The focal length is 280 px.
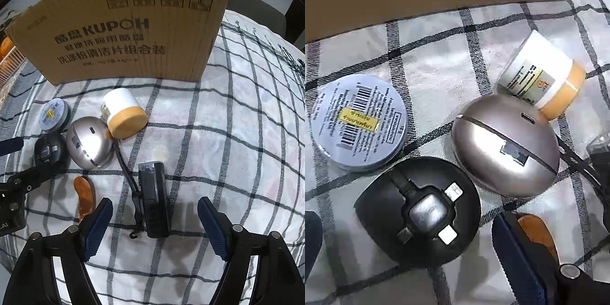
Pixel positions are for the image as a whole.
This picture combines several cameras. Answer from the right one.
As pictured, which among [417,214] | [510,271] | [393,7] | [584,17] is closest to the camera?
[510,271]

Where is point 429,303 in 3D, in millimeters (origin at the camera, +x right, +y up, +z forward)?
(-12, -83, 138)

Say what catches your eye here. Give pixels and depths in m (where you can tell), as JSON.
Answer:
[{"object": "orange lid", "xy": [567, 92], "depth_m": 0.141}, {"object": "round blue tin", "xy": [359, 123], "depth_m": 0.129}, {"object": "black round cable disc", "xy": [417, 212]}]

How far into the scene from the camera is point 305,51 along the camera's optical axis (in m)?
0.14

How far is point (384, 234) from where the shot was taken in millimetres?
117

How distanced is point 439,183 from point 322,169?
0.06m

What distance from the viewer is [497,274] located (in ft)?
0.49

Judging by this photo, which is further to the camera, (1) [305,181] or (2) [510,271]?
(1) [305,181]

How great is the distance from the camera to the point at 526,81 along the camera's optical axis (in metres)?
0.14

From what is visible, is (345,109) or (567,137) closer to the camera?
(345,109)

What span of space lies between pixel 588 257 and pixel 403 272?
0.12 meters

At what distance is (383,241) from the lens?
117 millimetres

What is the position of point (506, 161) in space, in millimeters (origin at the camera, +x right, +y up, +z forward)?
(24, -4, 134)

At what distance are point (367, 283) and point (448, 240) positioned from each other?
53mm

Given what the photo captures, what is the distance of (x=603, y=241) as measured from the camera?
0.563 feet

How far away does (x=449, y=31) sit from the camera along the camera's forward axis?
0.17 meters

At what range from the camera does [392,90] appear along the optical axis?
136 millimetres

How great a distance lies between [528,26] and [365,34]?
116 millimetres
